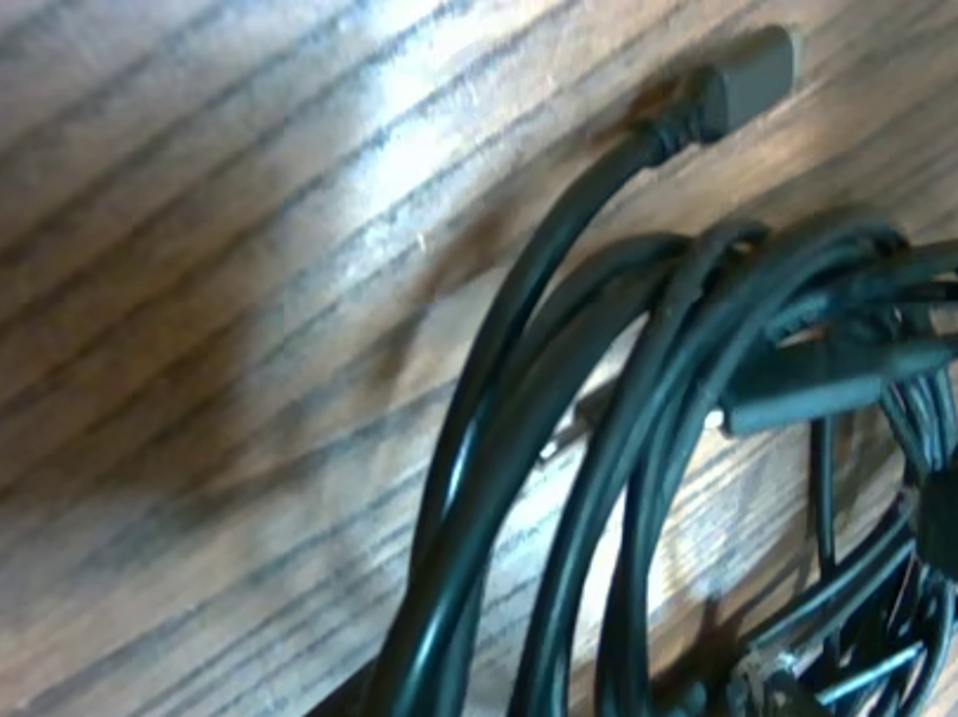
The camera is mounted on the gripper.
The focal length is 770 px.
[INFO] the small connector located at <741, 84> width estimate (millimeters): 11
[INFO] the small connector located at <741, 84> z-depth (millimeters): 117
